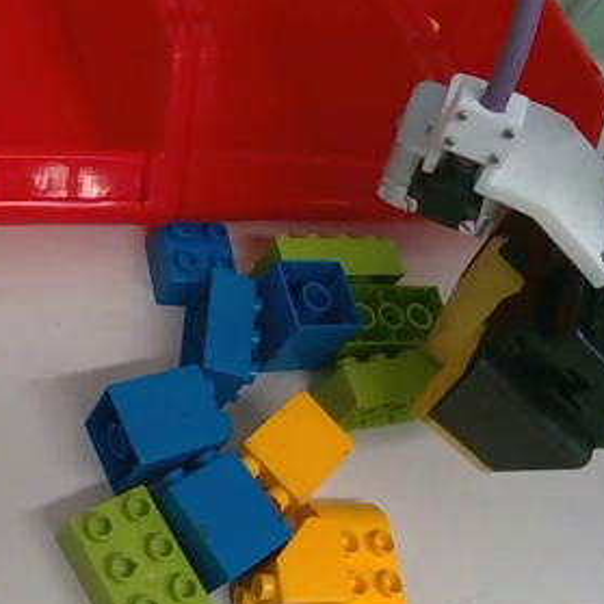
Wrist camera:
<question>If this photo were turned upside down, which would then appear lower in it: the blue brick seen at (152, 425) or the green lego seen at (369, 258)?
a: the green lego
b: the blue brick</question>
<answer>a</answer>
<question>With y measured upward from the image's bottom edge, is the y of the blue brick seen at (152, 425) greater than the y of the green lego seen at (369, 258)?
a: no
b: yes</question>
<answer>a</answer>
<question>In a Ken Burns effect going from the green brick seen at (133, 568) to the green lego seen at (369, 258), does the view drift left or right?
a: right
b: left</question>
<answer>a</answer>
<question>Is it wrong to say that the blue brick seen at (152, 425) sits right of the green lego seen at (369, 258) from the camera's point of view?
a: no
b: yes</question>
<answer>b</answer>
